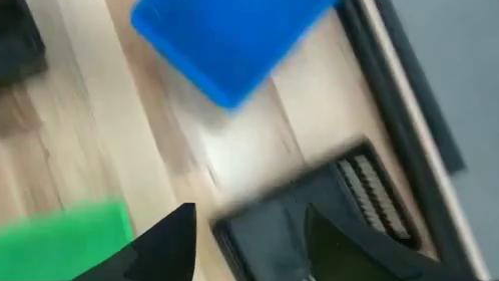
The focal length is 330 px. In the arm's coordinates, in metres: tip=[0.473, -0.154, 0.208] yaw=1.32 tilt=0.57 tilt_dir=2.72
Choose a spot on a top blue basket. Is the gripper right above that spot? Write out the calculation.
Top blue basket: at (223, 24)
Going straight down, the gripper lands at: (205, 221)
Error right in the image ≈ 0.014 m
Error up in the image ≈ 0.198 m
Image right, in the arm's axes = (cos(yaw), sin(yaw)) = (cos(1.32), sin(1.32)) = (0.248, 0.969)
Image up, in the arm's axes = (-sin(yaw), cos(yaw)) = (-0.969, 0.248)
Move = error right * image right + error up * image up = 0.014 * (0.248, 0.969) + 0.198 * (-0.969, 0.248) = (-0.188, 0.063) m
New position = tip + move = (0.473, -0.154) + (-0.188, 0.063) = (0.285, -0.091) m
Length of the move = sqrt((-0.188)^2 + 0.063^2) = 0.198 m
Lined up (within 0.02 m)? 0.198 >= 0.02, so no
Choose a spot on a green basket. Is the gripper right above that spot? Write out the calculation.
Green basket: at (41, 250)
Going straight down, the gripper lands at: (205, 221)
Error right in the image ≈ -0.152 m
Error up in the image ≈ -0.028 m
Image right, in the arm's axes = (cos(yaw), sin(yaw)) = (cos(1.32), sin(1.32)) = (0.248, 0.969)
Image up, in the arm's axes = (-sin(yaw), cos(yaw)) = (-0.969, 0.248)
Move = error right * image right + error up * image up = -0.152 * (0.248, 0.969) + (-0.028) * (-0.969, 0.248) = (-0.011, -0.154) m
New position = tip + move = (0.473, -0.154) + (-0.011, -0.154) = (0.462, -0.308) m
Length of the move = sqrt((-0.011)^2 + (-0.154)^2) = 0.154 m
Lined up (within 0.02 m)? 0.154 >= 0.02, so no
